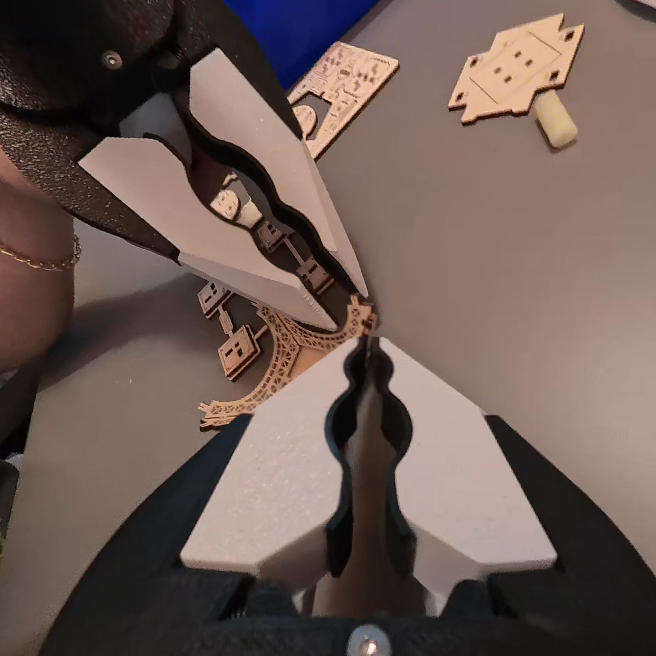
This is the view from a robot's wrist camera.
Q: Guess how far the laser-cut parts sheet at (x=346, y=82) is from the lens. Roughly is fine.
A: ~293 millimetres.
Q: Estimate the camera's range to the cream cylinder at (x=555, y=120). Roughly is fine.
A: ~165 millimetres.
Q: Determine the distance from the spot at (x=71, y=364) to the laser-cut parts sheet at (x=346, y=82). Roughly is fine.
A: ~315 millimetres.
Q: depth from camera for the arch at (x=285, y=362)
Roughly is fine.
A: ~206 millimetres.
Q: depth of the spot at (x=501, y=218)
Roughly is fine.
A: ~169 millimetres.
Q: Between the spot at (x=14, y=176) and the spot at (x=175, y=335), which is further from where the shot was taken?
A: The spot at (x=175, y=335).
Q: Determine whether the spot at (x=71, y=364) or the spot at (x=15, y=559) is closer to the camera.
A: The spot at (x=15, y=559).
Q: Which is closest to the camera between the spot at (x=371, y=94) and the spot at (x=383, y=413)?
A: The spot at (x=383, y=413).
